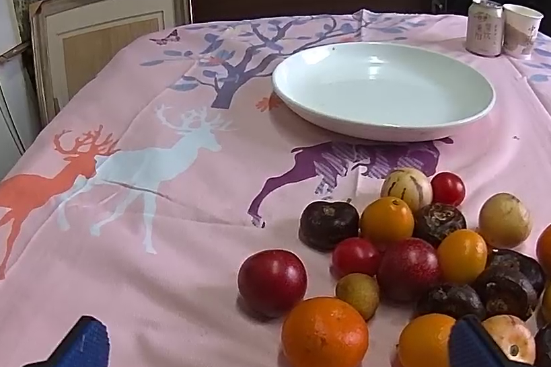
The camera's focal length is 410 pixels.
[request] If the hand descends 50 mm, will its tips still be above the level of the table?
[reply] yes
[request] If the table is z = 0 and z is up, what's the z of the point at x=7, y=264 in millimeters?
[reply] about 0 mm
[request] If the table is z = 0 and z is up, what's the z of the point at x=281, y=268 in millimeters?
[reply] about 25 mm
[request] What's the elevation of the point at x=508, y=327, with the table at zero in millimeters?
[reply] about 30 mm
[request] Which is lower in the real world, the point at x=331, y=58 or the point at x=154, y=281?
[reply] the point at x=154, y=281
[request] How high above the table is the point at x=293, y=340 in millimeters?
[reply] about 23 mm
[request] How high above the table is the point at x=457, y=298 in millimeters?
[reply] about 28 mm
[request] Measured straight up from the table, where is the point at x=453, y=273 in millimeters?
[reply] about 16 mm
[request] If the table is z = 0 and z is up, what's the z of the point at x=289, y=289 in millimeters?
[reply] about 17 mm
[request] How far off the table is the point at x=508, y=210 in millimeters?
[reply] about 28 mm
